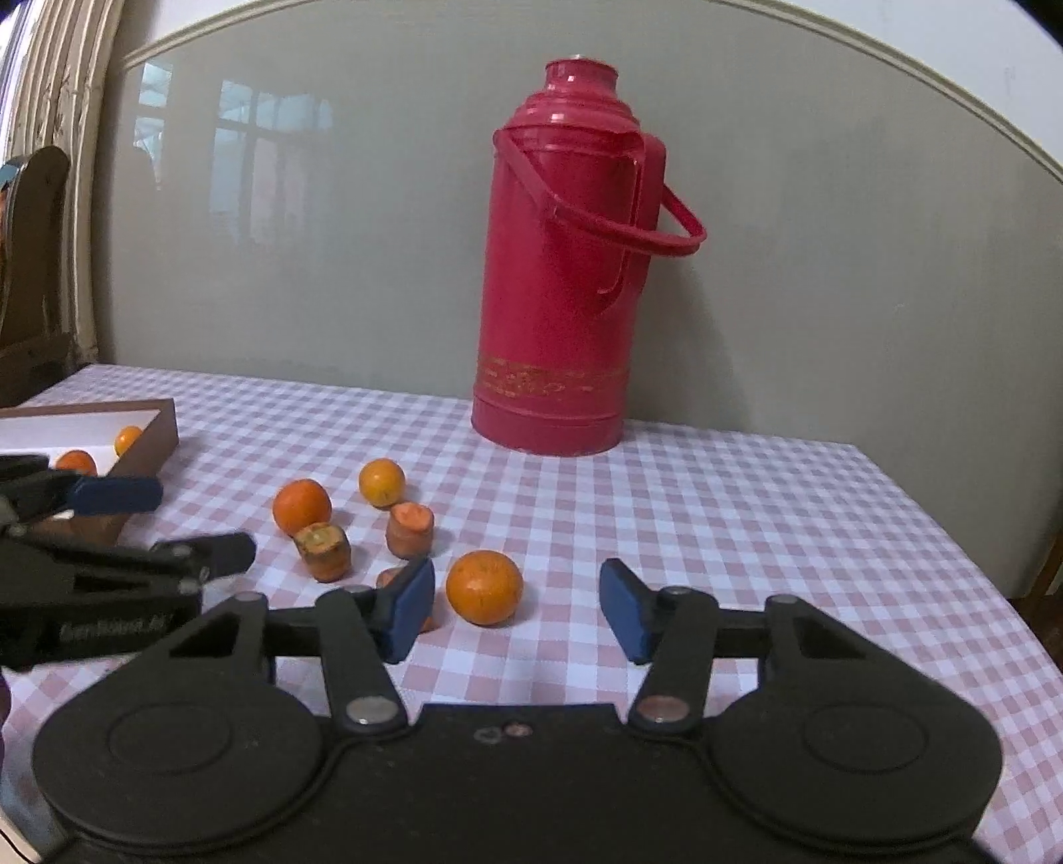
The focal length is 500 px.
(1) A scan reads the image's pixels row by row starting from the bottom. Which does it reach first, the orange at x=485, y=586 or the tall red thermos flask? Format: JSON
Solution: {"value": "the orange"}
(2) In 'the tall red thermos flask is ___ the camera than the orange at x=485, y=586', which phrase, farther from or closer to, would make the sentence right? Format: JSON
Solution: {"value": "farther from"}
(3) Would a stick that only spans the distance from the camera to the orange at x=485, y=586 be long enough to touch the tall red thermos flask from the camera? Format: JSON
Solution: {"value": "no"}
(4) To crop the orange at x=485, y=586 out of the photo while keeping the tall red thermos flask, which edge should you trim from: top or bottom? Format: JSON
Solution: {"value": "bottom"}
